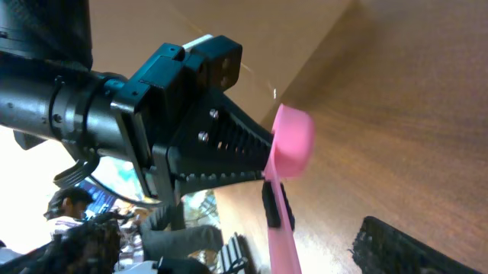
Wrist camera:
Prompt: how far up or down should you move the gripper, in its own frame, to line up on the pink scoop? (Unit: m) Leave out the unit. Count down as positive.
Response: -0.014

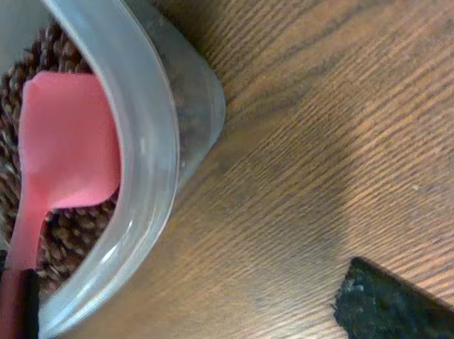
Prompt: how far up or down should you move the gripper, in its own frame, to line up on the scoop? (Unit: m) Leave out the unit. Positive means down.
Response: -0.023

